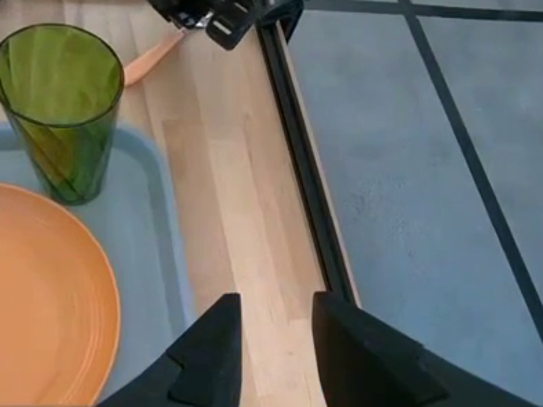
Is the green cup wider than 0.06 m across? Reply YES or NO.
YES

Which way sideways should the green cup move so that it sits halfway across the photo horizontally?
Right

